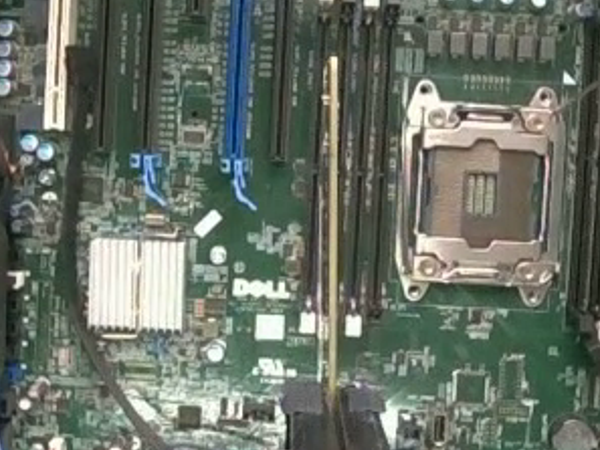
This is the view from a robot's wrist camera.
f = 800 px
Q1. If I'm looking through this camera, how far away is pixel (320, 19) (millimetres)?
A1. around 364 mm

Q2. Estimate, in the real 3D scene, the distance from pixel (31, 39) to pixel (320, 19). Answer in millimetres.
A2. around 136 mm

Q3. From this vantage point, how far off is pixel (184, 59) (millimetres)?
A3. around 368 mm

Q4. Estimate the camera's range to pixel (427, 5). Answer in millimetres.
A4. around 365 mm

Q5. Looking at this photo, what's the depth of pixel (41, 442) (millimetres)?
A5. around 387 mm

